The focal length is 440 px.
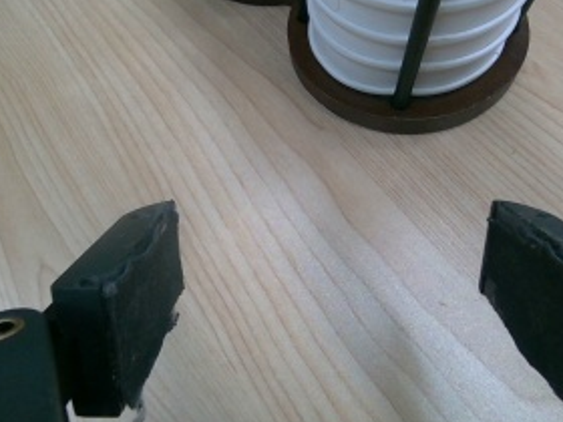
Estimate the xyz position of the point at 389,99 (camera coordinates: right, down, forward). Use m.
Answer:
(0.045, -0.046, 0.179)

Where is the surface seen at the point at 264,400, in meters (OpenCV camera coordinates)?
(-0.006, 0.064, 0.149)

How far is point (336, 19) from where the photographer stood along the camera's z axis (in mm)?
158

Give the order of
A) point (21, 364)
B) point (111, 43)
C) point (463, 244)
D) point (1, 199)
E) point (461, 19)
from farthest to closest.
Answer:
1. point (111, 43)
2. point (1, 199)
3. point (463, 244)
4. point (461, 19)
5. point (21, 364)

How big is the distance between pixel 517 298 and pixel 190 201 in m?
0.131

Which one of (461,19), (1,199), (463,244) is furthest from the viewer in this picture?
(1,199)

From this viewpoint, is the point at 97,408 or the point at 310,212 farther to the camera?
the point at 310,212

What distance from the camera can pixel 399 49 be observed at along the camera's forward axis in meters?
0.154

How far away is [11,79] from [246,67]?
121 millimetres

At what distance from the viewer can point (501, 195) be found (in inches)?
6.64

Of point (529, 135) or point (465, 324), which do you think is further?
point (529, 135)

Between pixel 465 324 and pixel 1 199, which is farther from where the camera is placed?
pixel 1 199

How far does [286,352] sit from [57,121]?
0.499 ft

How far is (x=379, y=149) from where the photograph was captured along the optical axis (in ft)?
0.600

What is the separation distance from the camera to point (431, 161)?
0.585 feet

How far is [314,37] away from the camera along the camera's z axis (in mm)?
185

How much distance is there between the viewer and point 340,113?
7.42 inches

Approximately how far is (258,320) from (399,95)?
0.102 m

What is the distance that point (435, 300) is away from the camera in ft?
0.510

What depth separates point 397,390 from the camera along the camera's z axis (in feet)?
0.476

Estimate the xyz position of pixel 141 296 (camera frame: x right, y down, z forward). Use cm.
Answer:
(-2.4, 1.5, 7.7)

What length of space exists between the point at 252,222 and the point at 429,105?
0.086 meters
